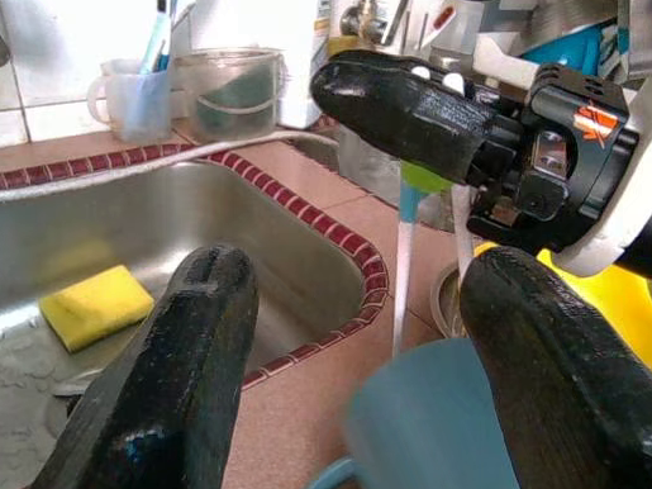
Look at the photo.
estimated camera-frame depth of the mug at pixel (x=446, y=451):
18 centimeters.
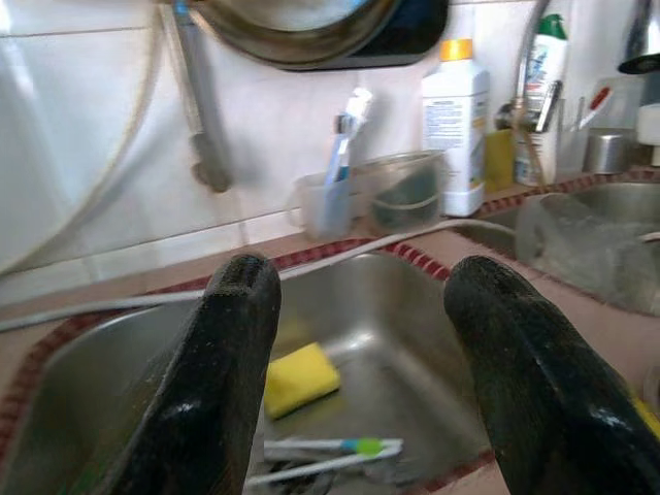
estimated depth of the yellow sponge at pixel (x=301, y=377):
50 centimeters.
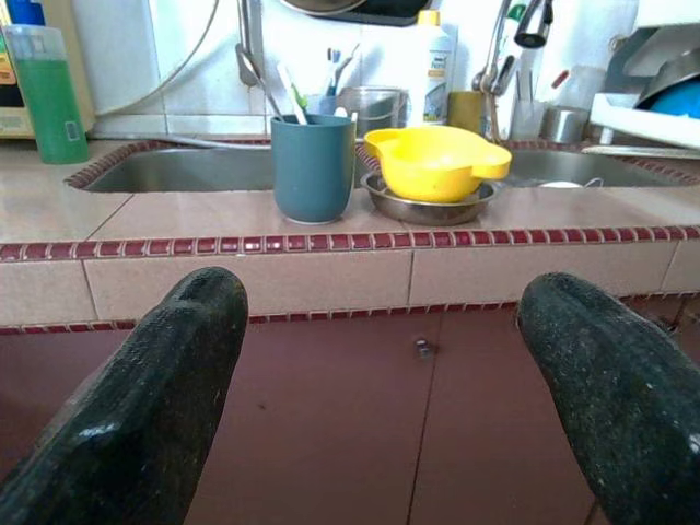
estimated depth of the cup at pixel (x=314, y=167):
39 centimeters.
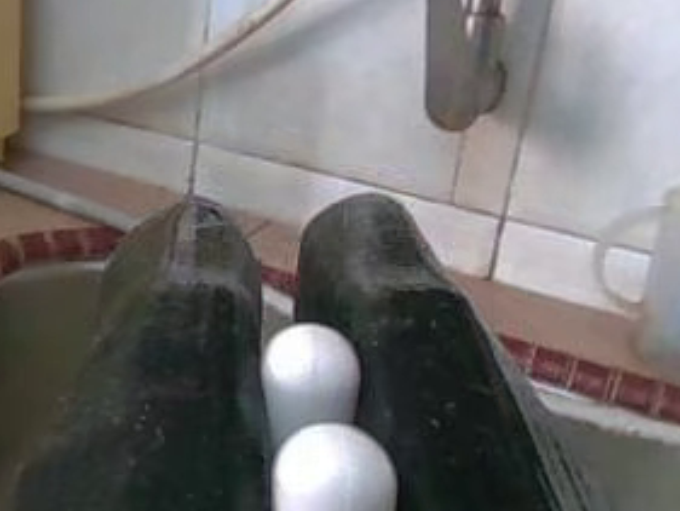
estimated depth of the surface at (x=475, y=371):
7 centimeters.
